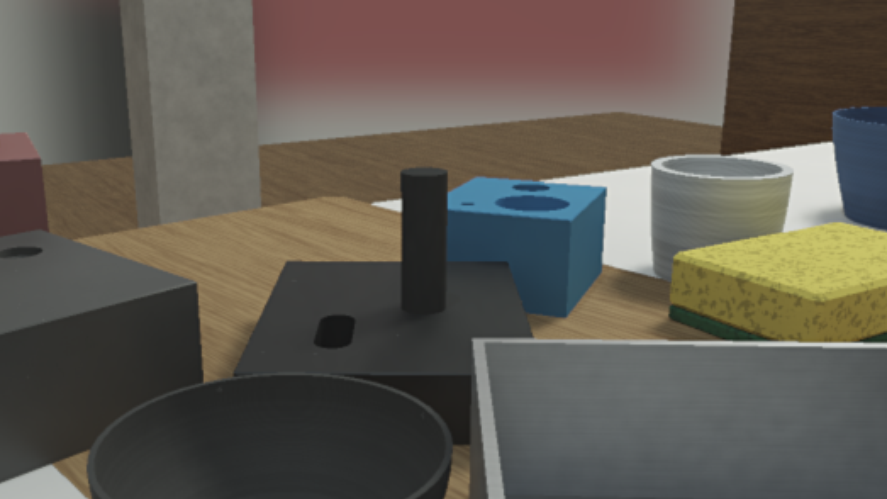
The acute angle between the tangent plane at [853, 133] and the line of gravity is 7°.
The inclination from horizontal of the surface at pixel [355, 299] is 0°.
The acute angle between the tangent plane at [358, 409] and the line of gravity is 12°.
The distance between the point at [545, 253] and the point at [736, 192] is 9.3 cm.
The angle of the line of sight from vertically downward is 75°.
